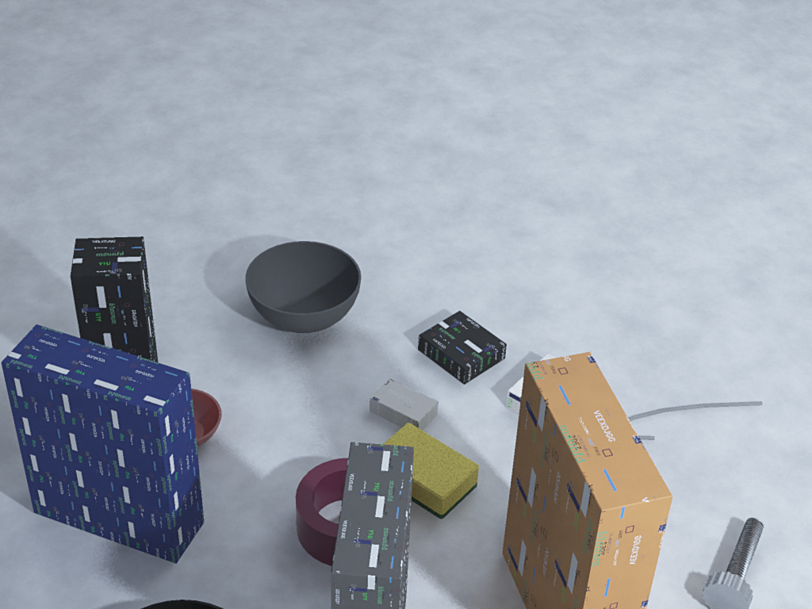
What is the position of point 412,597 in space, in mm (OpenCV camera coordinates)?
(7, 299, 1411)

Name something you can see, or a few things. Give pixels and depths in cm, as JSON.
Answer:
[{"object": "box", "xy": [373, 529], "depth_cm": 119.1}]

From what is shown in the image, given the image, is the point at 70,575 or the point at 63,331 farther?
the point at 63,331

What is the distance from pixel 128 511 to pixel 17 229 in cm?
58.8

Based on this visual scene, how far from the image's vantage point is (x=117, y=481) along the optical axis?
1.383 metres

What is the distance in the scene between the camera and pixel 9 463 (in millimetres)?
1532

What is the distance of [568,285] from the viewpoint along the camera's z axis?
70.69 inches

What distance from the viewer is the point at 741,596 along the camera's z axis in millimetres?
1377

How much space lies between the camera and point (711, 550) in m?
1.470

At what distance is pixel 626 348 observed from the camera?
5.602 feet

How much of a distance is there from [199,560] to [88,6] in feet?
3.929

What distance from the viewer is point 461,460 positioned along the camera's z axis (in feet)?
4.954

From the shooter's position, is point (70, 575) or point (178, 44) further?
point (178, 44)

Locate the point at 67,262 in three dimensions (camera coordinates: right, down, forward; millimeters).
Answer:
(-440, -54, 1799)

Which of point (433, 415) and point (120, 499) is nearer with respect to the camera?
point (120, 499)

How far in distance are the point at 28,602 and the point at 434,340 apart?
560 millimetres

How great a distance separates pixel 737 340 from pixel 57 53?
1160mm

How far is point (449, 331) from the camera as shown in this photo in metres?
1.681
